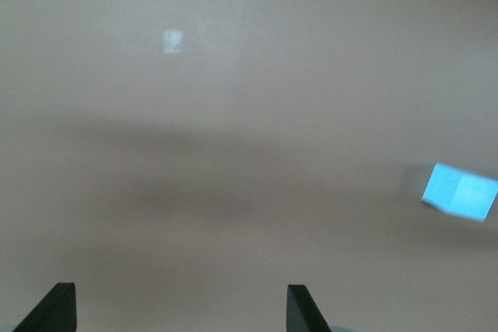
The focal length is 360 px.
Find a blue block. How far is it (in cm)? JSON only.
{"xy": [457, 192], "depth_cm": 51.3}
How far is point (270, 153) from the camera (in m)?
0.544
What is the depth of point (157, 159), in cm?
53.9
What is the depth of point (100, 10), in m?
0.487
